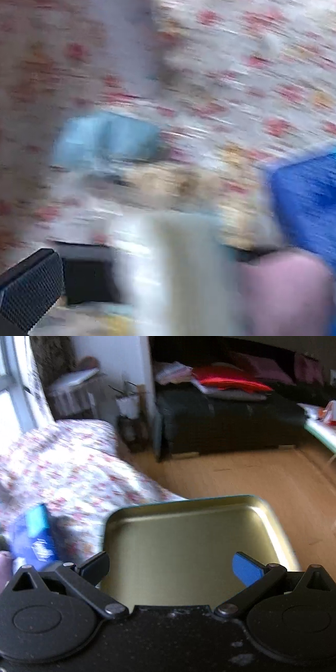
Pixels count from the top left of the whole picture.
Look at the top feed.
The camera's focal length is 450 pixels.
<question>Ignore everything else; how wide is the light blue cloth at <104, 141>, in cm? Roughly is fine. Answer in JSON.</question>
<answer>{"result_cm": 5}</answer>
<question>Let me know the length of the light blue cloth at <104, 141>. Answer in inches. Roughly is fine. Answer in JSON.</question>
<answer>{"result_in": 4}</answer>
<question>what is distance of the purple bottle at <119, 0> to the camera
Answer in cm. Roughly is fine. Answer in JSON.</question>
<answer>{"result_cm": 39}</answer>
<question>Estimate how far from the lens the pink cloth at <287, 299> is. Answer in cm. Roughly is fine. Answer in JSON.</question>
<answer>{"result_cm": 22}</answer>
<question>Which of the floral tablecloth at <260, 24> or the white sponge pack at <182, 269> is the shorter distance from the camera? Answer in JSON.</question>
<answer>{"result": "white sponge pack"}</answer>
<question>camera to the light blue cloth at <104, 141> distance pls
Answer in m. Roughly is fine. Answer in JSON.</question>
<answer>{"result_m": 0.37}</answer>
